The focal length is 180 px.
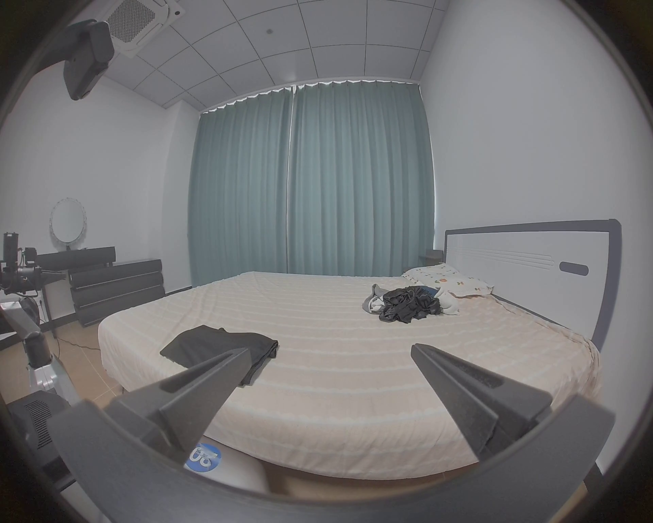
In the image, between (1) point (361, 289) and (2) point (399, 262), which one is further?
(2) point (399, 262)

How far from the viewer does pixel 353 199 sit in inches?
74.52

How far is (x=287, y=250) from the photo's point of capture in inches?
81.48

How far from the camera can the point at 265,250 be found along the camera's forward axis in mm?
2108

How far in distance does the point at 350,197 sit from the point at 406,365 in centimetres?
178.3

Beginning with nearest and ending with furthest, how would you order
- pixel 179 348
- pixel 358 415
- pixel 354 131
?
pixel 358 415, pixel 179 348, pixel 354 131

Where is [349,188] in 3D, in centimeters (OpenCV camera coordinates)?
(26.1, -81.9, 188.1)

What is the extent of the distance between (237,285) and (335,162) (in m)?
1.644

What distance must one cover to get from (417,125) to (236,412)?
270.9cm

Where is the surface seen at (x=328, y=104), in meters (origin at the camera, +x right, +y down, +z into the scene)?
(0.027, -1.987, 1.775)

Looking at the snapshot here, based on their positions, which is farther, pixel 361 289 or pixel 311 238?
pixel 311 238

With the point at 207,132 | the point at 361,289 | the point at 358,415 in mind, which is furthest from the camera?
the point at 207,132

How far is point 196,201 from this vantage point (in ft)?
7.116

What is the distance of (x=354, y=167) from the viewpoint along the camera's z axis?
6.034 ft

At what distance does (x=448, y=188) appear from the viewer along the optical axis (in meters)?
1.450

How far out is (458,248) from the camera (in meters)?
1.293

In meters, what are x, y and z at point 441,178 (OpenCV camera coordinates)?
(1.211, -0.874, 1.552)

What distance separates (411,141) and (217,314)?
7.955ft

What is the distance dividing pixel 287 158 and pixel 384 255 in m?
1.613

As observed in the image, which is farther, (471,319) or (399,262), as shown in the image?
(399,262)

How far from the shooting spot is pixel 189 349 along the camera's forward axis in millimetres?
417

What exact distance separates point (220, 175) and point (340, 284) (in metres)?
2.209

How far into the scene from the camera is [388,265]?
194.1 cm
